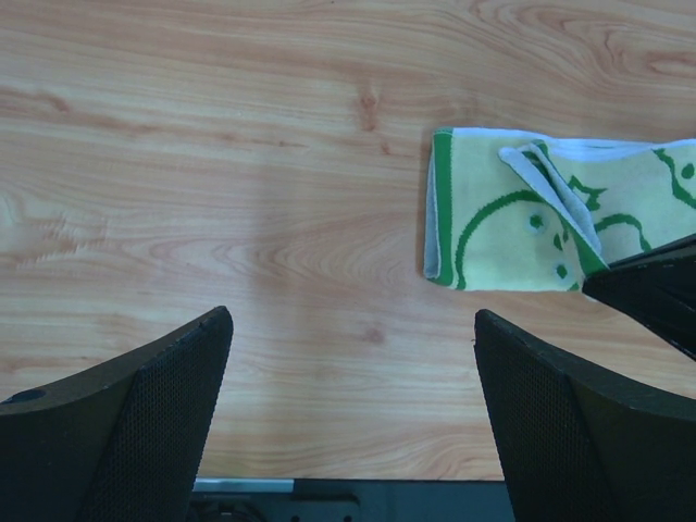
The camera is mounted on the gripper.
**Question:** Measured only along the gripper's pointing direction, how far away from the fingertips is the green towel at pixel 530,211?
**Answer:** 165 millimetres

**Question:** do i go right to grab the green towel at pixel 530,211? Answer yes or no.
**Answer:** yes

